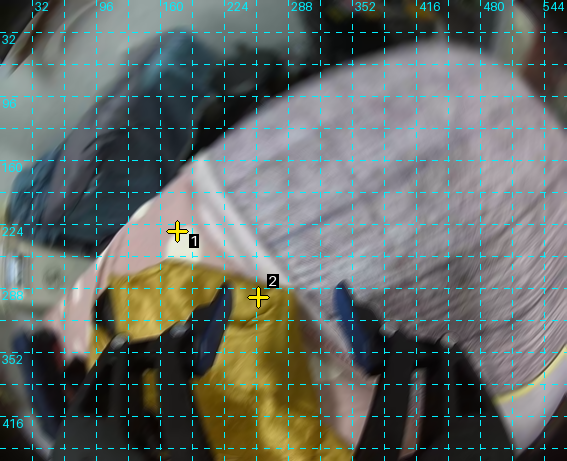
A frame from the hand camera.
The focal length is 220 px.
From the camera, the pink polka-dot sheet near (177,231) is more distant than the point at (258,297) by 88 millimeters.
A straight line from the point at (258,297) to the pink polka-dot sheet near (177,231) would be 160 millimeters long.
